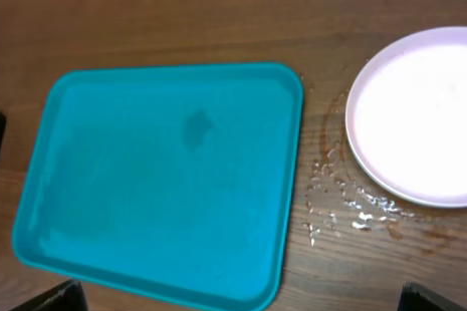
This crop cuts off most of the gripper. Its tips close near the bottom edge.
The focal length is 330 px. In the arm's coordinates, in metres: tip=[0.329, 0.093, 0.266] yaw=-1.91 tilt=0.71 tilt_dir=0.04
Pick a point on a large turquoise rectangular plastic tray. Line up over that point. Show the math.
Large turquoise rectangular plastic tray: pixel (163, 171)
Where the gripper would land: (319, 266)
Gap right in the picture ≈ -0.198 m
Gap up in the picture ≈ 0.120 m
Picture right, in the arm's axes = (cos(yaw), sin(yaw)) = (cos(-1.91), sin(-1.91)) = (-0.333, -0.943)
Picture up, in the arm's axes = (-sin(yaw), cos(yaw)) = (0.943, -0.333)
Move = gap right · picture right + gap up · picture up = -0.198 · (-0.333, -0.943) + 0.120 · (0.943, -0.333) = (0.179, 0.147) m
Goal = tip + move = (0.329, 0.093) + (0.179, 0.147) = (0.508, 0.240) m
Distance to move = √(0.179² + 0.147²) = 0.232 m
Already lined up (within 0.02 m)? 0.232 ≥ 0.02, so no
